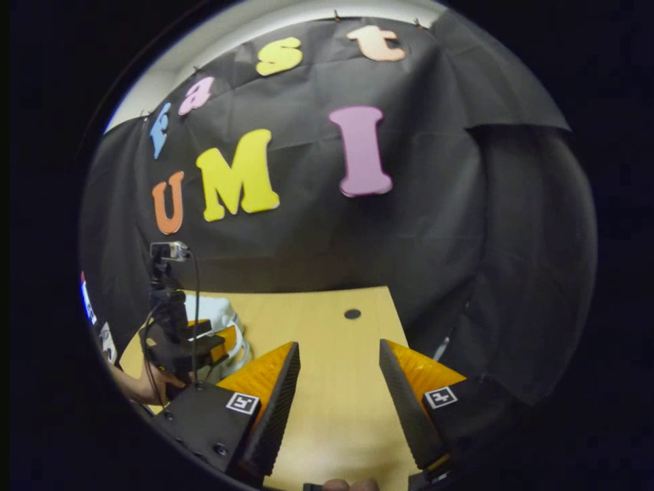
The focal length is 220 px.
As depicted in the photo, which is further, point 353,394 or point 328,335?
point 328,335

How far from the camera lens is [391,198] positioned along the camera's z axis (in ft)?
2.357

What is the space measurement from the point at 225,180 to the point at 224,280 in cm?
46.5

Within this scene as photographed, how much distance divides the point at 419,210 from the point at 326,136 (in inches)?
16.76

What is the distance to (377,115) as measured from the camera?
2.014 feet

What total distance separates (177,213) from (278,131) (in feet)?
1.834

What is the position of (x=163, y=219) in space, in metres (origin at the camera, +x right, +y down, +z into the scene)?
(-0.741, -0.157, 0.810)

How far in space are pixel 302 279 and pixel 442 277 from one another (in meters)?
0.558

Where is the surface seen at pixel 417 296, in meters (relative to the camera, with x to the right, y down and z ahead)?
(0.369, 0.228, 0.840)

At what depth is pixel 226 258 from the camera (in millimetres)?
837

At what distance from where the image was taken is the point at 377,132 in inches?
25.07

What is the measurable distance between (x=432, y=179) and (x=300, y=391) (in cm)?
83.6

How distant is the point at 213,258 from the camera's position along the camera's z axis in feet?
2.744

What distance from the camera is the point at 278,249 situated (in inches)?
31.69

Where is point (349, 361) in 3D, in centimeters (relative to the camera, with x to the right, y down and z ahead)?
(5.7, 34.2, 51.1)

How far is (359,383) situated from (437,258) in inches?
23.07

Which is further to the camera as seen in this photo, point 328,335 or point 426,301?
point 426,301

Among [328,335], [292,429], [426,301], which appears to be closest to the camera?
[292,429]

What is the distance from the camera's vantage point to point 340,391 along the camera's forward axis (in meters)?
0.417

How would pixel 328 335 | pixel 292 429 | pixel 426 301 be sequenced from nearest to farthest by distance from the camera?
pixel 292 429, pixel 328 335, pixel 426 301

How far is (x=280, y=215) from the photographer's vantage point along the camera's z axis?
0.764 metres

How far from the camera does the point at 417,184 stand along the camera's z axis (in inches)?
27.56

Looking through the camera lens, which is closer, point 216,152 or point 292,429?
point 292,429
